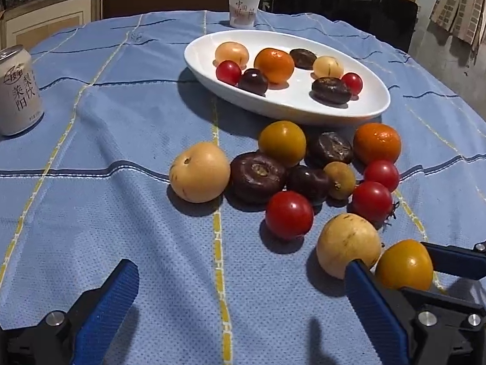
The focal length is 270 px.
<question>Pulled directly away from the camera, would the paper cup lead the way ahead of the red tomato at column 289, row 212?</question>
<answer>Yes.</answer>
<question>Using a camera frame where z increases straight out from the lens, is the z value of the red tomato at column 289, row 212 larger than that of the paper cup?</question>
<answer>No.</answer>
